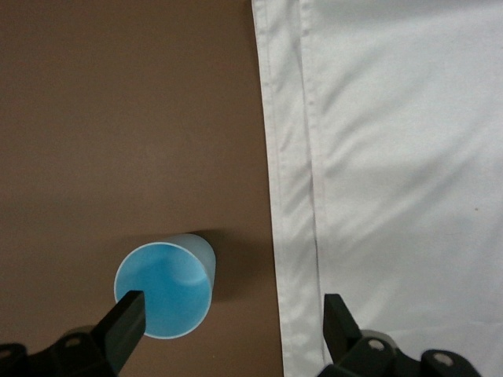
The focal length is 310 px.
> Want to know: the cloth seen at column 383, row 90 or the blue cup seen at column 171, row 269, nearer the gripper tips?
the blue cup
